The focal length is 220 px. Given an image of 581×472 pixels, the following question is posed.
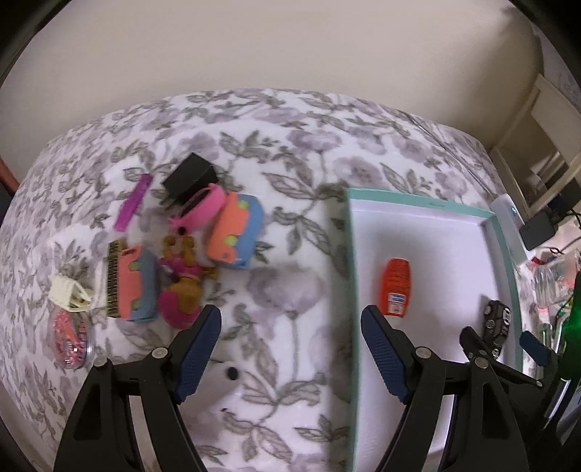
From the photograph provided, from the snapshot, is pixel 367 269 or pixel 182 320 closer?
pixel 182 320

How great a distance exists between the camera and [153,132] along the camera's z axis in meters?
0.28

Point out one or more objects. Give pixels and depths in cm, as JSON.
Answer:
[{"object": "floral cloth", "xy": [291, 127], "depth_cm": 27.8}]

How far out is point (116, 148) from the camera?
0.882 feet

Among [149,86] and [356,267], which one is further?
[149,86]

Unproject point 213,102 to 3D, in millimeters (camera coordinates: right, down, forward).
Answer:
(-132, -256, 311)

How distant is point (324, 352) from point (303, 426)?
70mm

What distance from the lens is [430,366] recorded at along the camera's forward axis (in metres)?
0.06

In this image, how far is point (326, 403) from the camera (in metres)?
0.15

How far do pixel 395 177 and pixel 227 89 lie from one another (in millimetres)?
338

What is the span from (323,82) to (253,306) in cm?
39.1

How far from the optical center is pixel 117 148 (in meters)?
0.27

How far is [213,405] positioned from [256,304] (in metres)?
0.10

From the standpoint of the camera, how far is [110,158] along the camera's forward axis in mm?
258

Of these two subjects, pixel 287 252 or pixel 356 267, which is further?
pixel 287 252

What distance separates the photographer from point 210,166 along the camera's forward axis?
21.0cm

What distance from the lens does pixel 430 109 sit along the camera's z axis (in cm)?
32.8

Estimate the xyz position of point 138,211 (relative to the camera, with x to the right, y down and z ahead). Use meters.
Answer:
(-0.178, -0.044, 0.217)
